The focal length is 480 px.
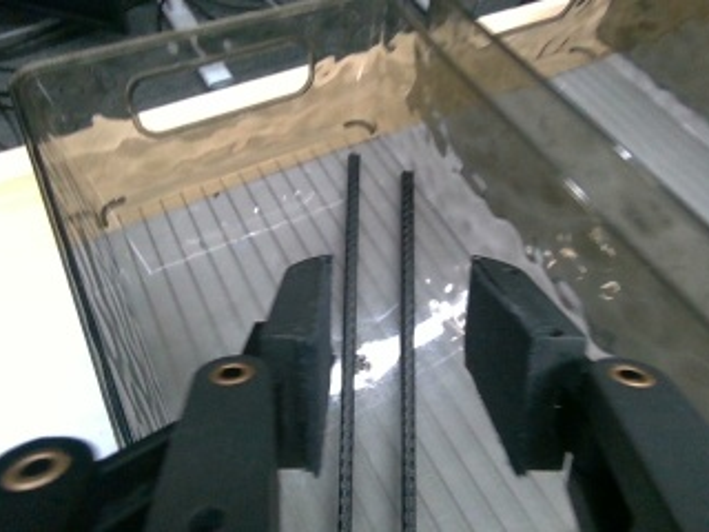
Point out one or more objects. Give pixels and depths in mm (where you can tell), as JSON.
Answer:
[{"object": "smoky clear ribbed bin", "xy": [222, 238]}, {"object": "chopsticks", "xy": [408, 333], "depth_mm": 207}]

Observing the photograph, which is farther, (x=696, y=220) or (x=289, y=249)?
(x=289, y=249)

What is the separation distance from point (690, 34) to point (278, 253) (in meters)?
0.28

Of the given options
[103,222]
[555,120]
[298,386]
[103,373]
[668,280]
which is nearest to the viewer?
[298,386]

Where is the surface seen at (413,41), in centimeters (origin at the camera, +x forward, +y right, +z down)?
(21.5, 2.6, -10.1)

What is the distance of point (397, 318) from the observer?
21.2cm

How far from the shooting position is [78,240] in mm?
152

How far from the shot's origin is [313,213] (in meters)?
0.24

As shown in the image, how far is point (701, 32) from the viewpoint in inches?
10.95

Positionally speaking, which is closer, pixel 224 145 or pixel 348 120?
pixel 224 145

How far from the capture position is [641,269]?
5.90 inches

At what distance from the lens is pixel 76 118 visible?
193 mm

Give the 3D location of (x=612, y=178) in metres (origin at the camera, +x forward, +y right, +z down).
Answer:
(0.177, 0.096, -0.032)

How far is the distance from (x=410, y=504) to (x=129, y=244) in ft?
0.54

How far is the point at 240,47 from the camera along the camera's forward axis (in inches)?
7.93

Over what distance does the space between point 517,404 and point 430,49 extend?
172mm

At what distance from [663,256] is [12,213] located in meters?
0.28

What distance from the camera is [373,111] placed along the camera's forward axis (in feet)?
0.86
